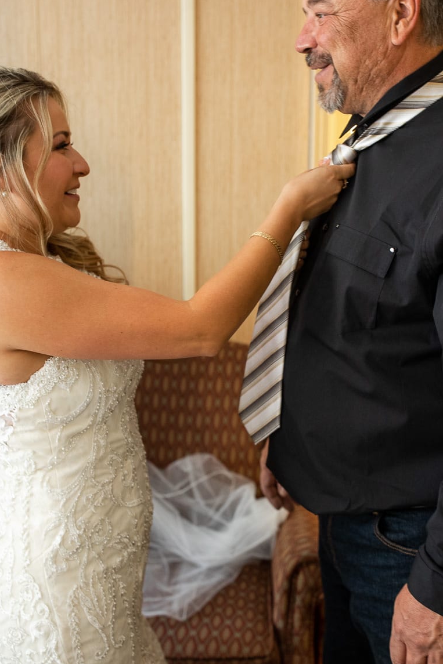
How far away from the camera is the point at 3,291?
50.4 inches

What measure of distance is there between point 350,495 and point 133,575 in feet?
1.48

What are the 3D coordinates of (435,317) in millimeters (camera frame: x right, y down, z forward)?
(348, -24, 1229)

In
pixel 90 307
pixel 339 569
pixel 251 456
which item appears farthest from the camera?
pixel 251 456

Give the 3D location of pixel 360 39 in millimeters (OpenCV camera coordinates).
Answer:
(259, -547, 1407)

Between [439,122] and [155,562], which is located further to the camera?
[155,562]

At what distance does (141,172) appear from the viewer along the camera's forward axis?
8.94ft

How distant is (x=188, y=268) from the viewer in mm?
2790

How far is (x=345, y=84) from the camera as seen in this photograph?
147 centimetres

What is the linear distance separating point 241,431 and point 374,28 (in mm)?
1521

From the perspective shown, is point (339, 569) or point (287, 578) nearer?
point (339, 569)

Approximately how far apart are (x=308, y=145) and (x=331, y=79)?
1292 millimetres

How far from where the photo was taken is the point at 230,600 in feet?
7.02

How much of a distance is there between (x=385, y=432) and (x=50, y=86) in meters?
0.90

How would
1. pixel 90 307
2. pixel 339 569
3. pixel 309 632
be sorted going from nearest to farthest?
1. pixel 90 307
2. pixel 339 569
3. pixel 309 632

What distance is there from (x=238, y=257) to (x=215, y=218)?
1.46 metres

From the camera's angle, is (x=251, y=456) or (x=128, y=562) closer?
(x=128, y=562)

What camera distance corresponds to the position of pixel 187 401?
2.62 metres

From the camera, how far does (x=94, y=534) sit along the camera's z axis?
4.68 feet

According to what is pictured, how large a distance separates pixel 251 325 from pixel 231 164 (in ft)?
1.97

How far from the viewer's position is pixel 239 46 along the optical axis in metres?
2.68

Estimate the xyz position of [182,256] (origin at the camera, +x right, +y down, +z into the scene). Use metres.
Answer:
(-0.14, -0.28, 2.80)

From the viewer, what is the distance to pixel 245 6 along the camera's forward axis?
2649mm
